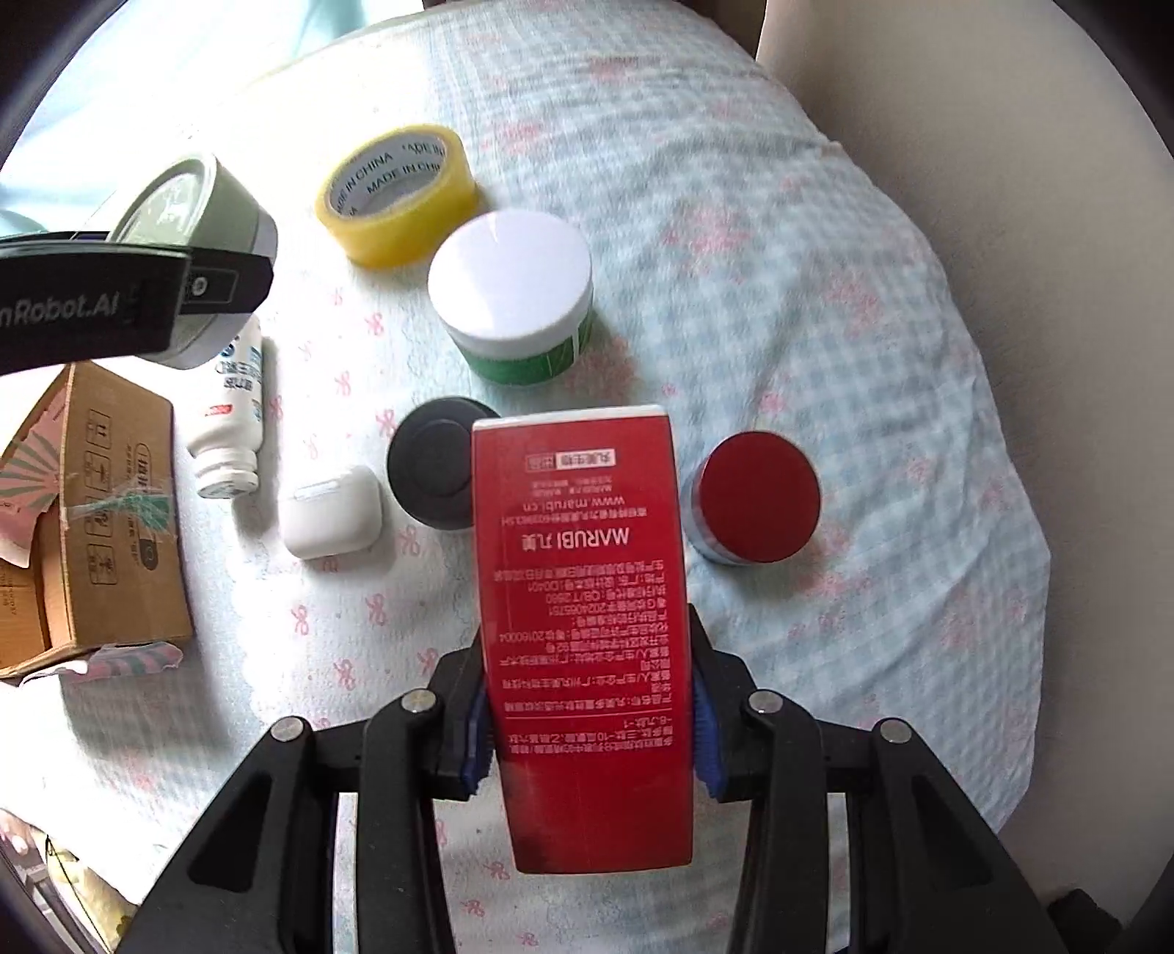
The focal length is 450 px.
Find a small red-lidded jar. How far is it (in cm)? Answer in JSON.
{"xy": [752, 498], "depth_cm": 16.7}
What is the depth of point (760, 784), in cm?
6.1
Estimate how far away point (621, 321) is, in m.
0.217
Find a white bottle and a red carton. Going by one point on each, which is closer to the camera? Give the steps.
White bottle: pixel (226, 428), depth ≈ 17.7 cm
Red carton: pixel (577, 521), depth ≈ 8.5 cm
Comparison: 8.5 < 17.7
Closer to the camera: red carton
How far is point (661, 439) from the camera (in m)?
0.087
